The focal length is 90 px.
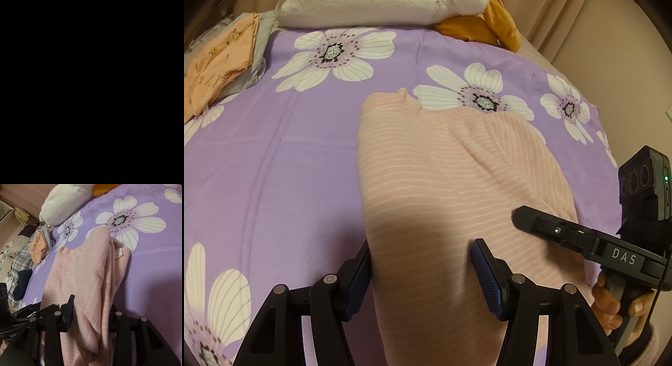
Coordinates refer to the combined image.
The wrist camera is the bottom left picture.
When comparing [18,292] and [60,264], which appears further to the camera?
[18,292]

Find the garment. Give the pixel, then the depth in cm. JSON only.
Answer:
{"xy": [82, 273], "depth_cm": 12.3}

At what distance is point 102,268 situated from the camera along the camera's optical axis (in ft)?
0.314

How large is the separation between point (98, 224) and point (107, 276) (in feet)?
0.728

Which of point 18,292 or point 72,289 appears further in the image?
point 18,292

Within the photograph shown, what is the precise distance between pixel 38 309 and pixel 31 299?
11.82 inches

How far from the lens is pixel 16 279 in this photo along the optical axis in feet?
2.272

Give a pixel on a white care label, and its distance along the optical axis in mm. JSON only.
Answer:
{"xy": [119, 253], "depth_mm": 118}

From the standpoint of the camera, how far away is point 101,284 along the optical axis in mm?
90

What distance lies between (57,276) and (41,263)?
0.467 m

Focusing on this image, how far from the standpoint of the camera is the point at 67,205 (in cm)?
28.1

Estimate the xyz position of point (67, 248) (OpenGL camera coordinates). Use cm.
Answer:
(-6.2, 7.0, -21.5)

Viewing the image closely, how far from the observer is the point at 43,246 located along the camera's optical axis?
47.5 centimetres

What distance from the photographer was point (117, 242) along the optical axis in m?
0.138

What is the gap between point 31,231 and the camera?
1040 millimetres

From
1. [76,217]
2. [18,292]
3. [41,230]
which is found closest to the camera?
[76,217]

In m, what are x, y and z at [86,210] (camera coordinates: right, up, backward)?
(-0.018, 0.268, -0.283)

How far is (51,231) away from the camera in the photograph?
518 mm

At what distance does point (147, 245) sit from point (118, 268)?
0.222 ft
